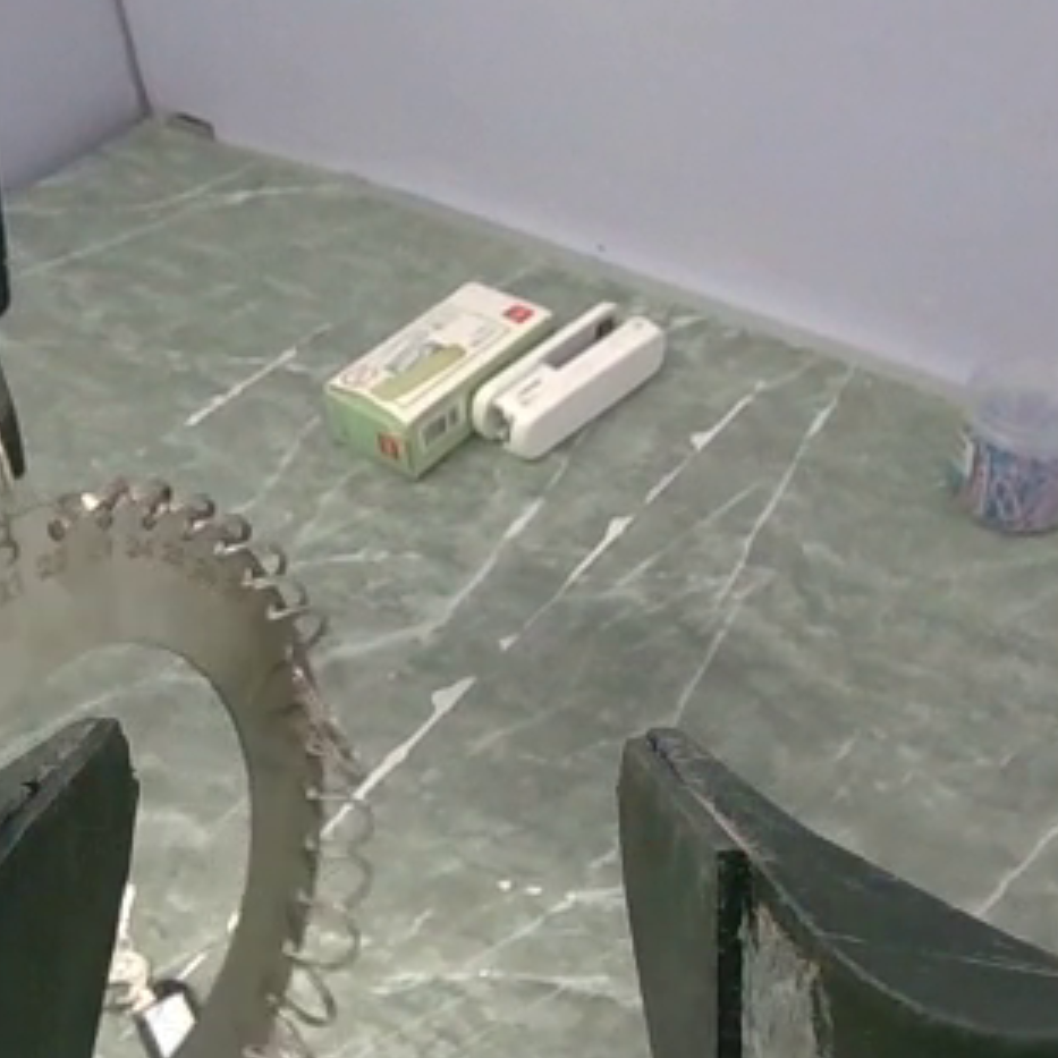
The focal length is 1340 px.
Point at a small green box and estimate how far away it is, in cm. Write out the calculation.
Position in the image: (396, 406)
Edge pixels: (351, 447), (529, 304)
Size in the image = sqrt((529 - 351)**2 + (447 - 304)**2) = 228 px
Real size ~ 11.6 cm
Distance = focal length * real size / size in the image = 1340 * 11.6 / 228 = 68.2 cm
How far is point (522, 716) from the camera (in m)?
0.54
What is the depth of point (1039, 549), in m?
0.57
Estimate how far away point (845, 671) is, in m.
0.54
